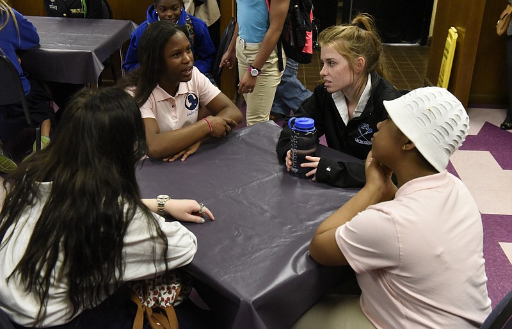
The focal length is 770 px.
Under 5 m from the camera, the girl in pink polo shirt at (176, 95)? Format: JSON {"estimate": true}
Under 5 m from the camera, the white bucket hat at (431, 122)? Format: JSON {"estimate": true}
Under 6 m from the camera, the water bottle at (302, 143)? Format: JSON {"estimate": true}
